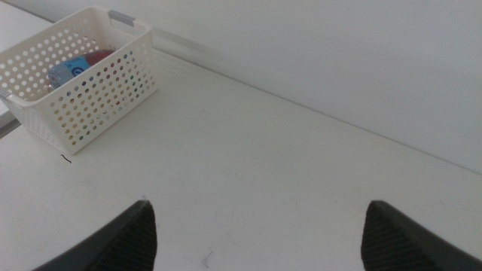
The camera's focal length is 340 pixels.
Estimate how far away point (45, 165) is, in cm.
61.5
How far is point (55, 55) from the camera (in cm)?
67.8
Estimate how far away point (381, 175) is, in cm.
58.9
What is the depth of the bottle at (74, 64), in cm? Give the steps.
Physical span: about 12.0 cm
Opposite edges: (50, 80), (101, 49)
Span in pixels = sqrt((101 - 50)^2 + (80 - 49)^2) = 60 px
Depth = focal length * physical span / span in pixels = 340 * 12.0 / 60 = 68.0 cm
